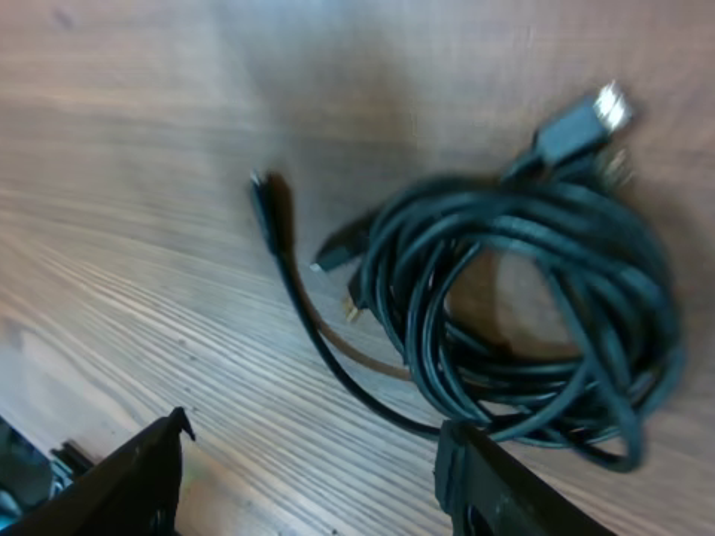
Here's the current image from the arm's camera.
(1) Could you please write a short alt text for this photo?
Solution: Gripper above coiled black cables
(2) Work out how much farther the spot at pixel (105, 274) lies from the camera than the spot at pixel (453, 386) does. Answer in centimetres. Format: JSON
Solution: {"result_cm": 17.0}
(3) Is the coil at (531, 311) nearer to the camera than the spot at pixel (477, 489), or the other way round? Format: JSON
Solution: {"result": "spot at pixel (477, 489)"}
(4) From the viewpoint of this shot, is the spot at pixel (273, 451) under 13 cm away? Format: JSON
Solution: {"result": false}
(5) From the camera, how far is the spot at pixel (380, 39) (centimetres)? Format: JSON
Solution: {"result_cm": 19.4}
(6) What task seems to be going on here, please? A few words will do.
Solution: Picking up or handling cables
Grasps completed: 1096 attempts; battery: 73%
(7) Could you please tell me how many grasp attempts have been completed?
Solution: 1096 attempts
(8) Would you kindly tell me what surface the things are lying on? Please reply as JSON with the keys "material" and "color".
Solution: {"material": "wood or wood-look", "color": "brown"}
